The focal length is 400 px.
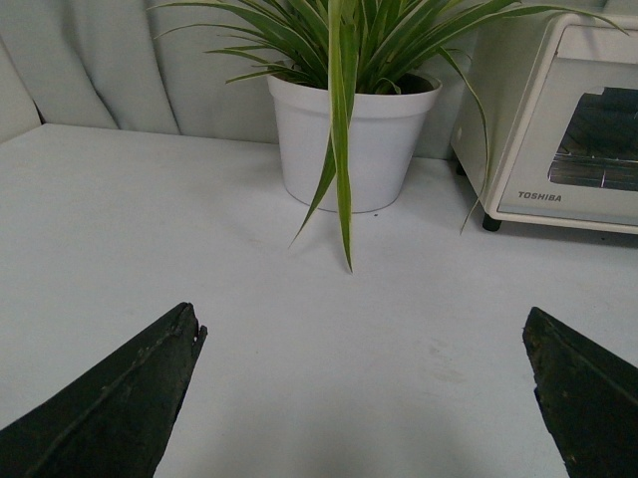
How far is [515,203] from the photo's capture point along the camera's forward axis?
369mm

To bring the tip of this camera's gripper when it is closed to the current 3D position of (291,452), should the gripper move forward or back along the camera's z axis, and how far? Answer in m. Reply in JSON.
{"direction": "forward", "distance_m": 0.107}

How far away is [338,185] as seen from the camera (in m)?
0.290

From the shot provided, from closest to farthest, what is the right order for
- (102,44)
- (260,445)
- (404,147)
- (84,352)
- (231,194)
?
(260,445)
(84,352)
(404,147)
(231,194)
(102,44)

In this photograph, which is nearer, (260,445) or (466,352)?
(260,445)

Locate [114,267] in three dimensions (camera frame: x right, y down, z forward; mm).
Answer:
(-169, 19, 328)

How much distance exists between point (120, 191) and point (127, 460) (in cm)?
41.9

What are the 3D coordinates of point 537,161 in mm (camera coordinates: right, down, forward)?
(191, -72, 343)

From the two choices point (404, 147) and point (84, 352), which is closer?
point (84, 352)

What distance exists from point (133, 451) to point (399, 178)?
387mm

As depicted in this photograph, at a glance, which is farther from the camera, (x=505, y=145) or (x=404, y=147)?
(x=404, y=147)

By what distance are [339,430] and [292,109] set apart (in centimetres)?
27.5

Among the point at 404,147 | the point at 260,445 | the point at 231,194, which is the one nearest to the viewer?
the point at 260,445

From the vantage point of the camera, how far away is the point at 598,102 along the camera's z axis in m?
0.318

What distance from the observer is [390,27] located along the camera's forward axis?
1.160 feet

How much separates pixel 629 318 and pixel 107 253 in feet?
1.435

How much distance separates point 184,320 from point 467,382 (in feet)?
0.713

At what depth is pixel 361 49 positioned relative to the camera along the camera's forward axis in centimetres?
36.7

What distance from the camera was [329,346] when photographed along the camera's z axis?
0.271 metres

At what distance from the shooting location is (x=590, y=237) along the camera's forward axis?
0.420 m

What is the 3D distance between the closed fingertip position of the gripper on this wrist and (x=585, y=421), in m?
0.052

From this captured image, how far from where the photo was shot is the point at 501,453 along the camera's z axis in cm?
21.5

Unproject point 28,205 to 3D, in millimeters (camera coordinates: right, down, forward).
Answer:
(-294, -40, 399)

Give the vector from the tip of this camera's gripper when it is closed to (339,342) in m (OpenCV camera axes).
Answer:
(0.004, 0.048, 0.172)

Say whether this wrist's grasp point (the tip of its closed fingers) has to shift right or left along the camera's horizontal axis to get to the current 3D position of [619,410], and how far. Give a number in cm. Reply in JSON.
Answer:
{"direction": "right", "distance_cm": 4.3}

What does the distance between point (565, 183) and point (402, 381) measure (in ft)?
0.820

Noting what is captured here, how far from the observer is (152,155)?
0.518 metres
